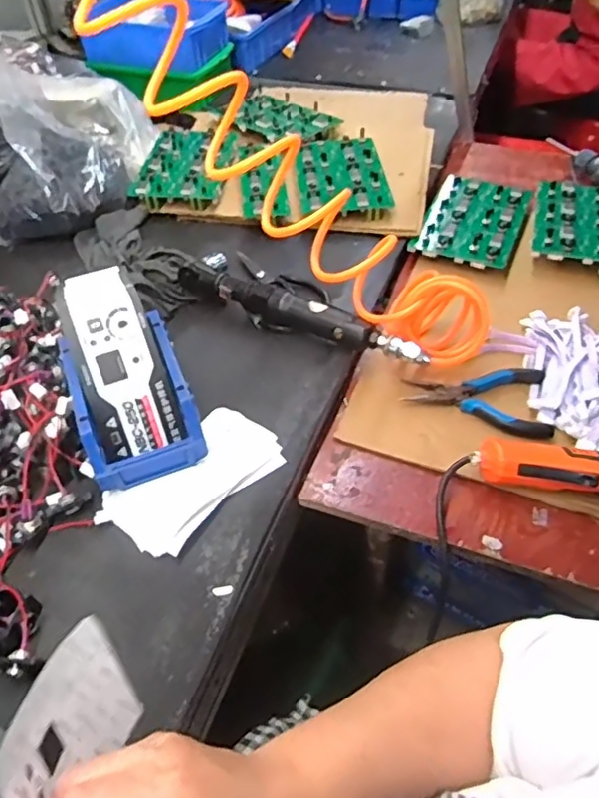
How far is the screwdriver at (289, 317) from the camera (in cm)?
66.1
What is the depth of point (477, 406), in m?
0.614
